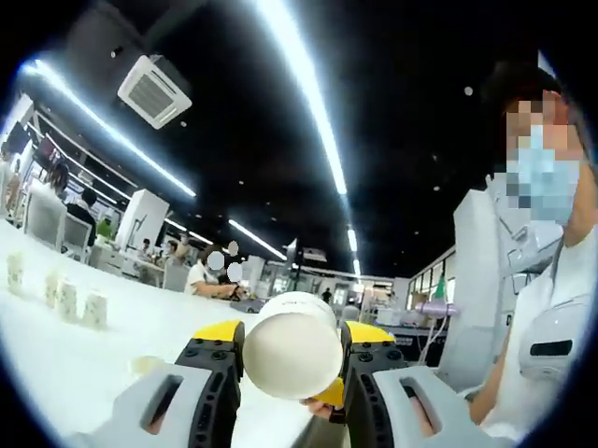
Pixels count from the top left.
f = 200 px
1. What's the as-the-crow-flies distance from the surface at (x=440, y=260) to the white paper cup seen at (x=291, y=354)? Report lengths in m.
roughly 5.665 m
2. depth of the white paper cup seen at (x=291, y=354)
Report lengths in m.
roughly 0.085 m
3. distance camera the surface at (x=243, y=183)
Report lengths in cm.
roughly 342.4 cm
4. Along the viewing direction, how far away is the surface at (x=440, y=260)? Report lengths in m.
roughly 4.234 m
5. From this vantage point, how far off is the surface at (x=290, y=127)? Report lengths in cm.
roughly 211.7 cm
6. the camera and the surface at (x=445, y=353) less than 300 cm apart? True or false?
true
